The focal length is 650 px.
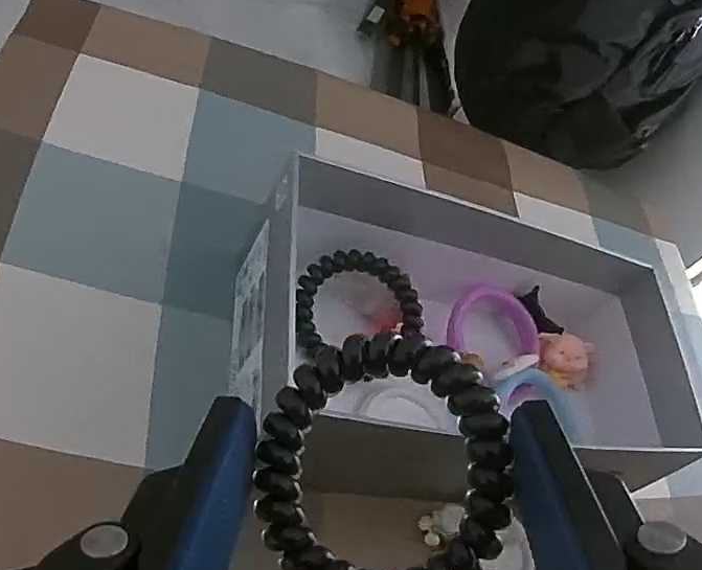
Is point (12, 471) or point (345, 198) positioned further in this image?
point (345, 198)

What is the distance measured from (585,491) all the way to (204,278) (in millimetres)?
187

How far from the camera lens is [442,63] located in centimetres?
113.2

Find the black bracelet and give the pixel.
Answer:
(378, 478)

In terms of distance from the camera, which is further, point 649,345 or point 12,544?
point 649,345

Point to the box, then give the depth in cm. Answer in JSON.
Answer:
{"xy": [679, 373], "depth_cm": 25.5}

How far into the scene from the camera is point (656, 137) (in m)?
0.603

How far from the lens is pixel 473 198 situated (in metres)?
0.357

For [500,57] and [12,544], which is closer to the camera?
[12,544]

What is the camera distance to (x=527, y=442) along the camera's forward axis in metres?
0.103

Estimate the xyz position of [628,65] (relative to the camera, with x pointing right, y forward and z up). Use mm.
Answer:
(245, 511, 194)

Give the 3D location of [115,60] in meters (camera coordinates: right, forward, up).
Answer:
(-0.116, 0.288, 0.109)

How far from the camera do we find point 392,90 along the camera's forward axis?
1.124 meters

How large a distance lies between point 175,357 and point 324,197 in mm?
80

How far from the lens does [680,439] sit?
24.5cm

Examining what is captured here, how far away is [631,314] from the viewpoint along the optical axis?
290mm

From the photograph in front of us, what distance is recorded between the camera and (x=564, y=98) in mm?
563

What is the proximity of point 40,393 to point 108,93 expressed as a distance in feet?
0.487

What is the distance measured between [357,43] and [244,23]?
0.754 feet
